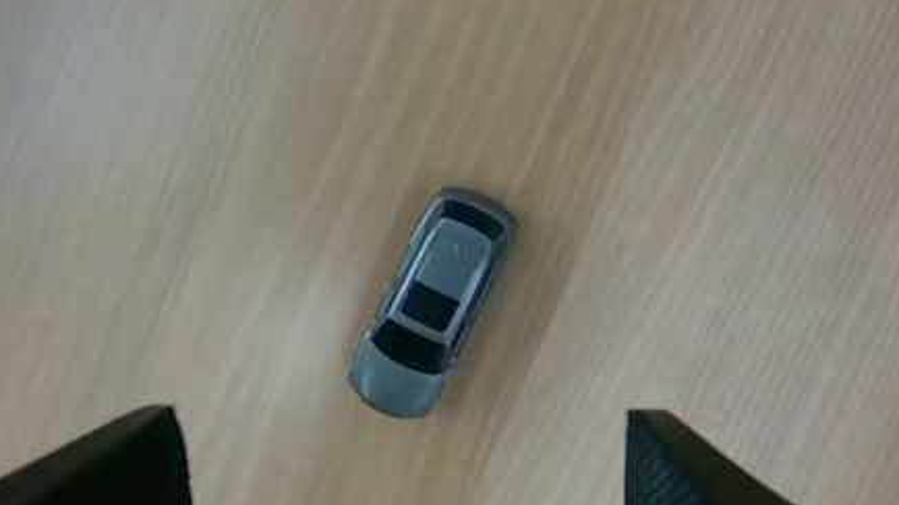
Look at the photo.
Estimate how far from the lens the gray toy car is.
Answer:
21.7 cm
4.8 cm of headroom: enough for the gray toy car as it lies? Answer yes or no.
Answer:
Yes
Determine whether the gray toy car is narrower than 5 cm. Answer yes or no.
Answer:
Yes
